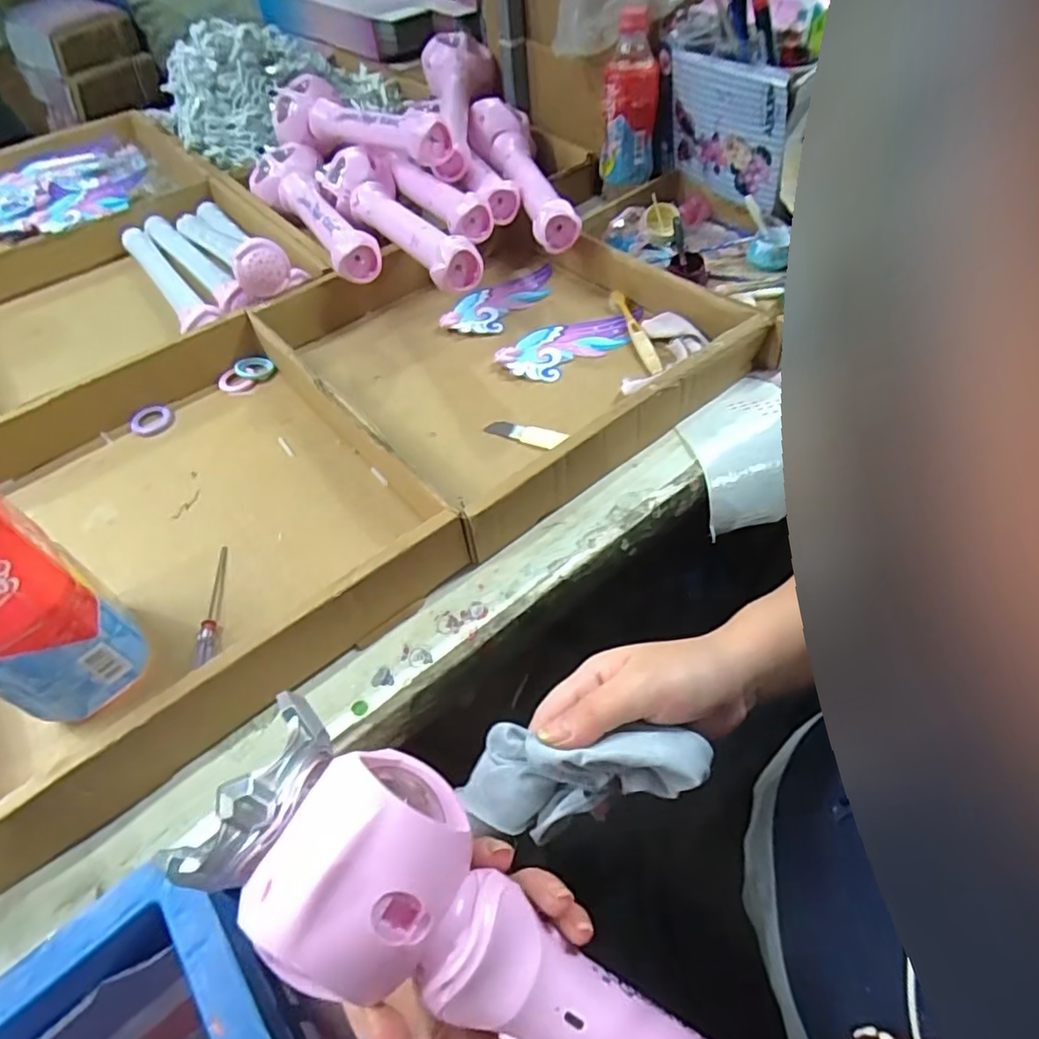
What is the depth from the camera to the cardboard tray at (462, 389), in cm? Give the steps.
Edges: (464, 534), (773, 317)
Actual span parallel to the image plane ≈ 37.1 cm
Span in the image = √((773 - 464)² + (534 - 317)²) = 378 px
Focal length ≈ 610 px
Distance from the camera = focal length × actual span / span in the image = 610 × 37.1 / 378 = 59.9 cm
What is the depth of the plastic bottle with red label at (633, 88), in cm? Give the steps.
Edges: (635, 6), (626, 189)
Actual span parallel to the image plane ≈ 21.6 cm
Span in the image = √((635 - 626)² + (189 - 6)²) = 183 px
Distance from the camera = focal length × actual span / span in the image = 610 × 21.6 / 183 = 72.0 cm
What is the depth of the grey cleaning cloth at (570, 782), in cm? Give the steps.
Edges: (467, 781), (700, 786)
Actual span parallel to the image plane ≈ 11.6 cm
Span in the image = √((700 - 467)² + (786 - 781)²) = 233 px
Distance from the camera = focal length × actual span / span in the image = 610 × 11.6 / 233 = 30.4 cm
